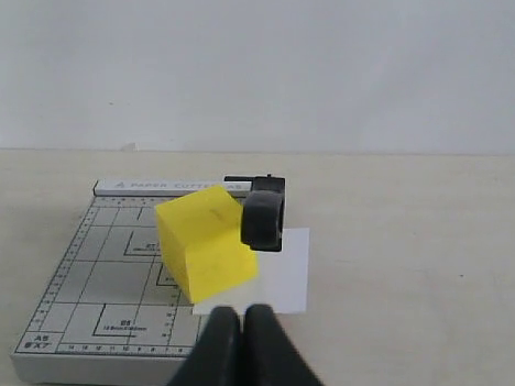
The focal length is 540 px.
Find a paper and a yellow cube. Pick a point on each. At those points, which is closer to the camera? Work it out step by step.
Paper: pixel (280, 287), depth ~ 46.0 cm
Yellow cube: pixel (206, 257), depth ~ 41.0 cm
Compare the depths: 41.0 < 46.0
Closer: yellow cube
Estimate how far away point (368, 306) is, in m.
0.473
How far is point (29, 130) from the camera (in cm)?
71.6
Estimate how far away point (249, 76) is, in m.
0.644
